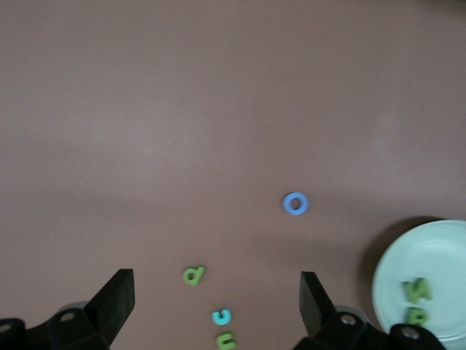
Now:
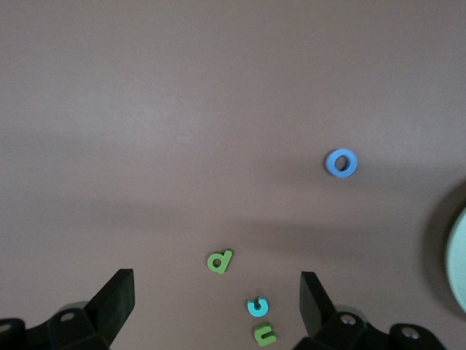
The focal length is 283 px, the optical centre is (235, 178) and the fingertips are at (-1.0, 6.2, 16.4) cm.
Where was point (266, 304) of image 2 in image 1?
[229, 314]
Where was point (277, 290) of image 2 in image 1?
[240, 303]
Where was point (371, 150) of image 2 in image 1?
[320, 196]
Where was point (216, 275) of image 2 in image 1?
[189, 286]
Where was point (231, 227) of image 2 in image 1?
[205, 247]
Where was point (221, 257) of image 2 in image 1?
[195, 272]
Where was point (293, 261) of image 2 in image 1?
[255, 280]
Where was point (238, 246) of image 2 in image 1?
[210, 264]
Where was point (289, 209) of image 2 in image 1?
[253, 236]
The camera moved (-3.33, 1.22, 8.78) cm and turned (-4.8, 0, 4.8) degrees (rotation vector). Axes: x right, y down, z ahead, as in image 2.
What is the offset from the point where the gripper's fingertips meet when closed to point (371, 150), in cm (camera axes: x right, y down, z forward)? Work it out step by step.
In image 1: (320, 196)
Lens distortion: small
Without the rotation = (320, 196) rotated by (4.8, 0, -4.8) degrees = (320, 165)
Parallax in x = 320 - 371 = -51 px
Pixels from centre = 320 - 235 = 85 px
Depth = (focal length · move right - pixels from centre · move ahead) / parallax = (283 · (-3.33) - 85 · 8.78) / (-51) = (-942.39 - 746.3) / (-51) = -1688.69 / (-51) = 33.1 cm
Right of the camera ≈ 16.1 cm
Down from the camera ≈ -3.2 cm
Offset = (right, down, depth) - fingertips = (16.1, -3.2, 33.1) - (-1.0, 6.2, 16.4) = (17.1, -9.4, 16.7) cm
Between the fingers? no
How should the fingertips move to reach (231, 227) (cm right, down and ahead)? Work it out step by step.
In image 1: (205, 247)
Lens distortion: small
Without the rotation = (205, 247) rotated by (4.8, 0, -4.8) degrees = (210, 225)
Parallax in x = 210 - 231 = -21 px
Pixels from centre = 210 - 235 = -25 px
Depth = (focal length · move right - pixels from centre · move ahead) / parallax = (283 · (-3.33) - (-25) · 8.78) / (-21) = (-942.39 - (-219.5)) / (-21) = -722.89 / (-21) = 34.4 cm
Right of the camera = (x - centre x) · depth / focal length = (231 - 235) · 34.4 / 283 = -0.5 cm
Down from the camera = (y - centre y) · depth / focal length = (227 - 178) · 34.4 / 283 = 6.0 cm
Offset = (right, down, depth) - fingertips = (-0.5, 6.0, 34.4) - (-1.0, 6.2, 16.4) = (0.5, -0.2, 18.0) cm
Between the fingers? no
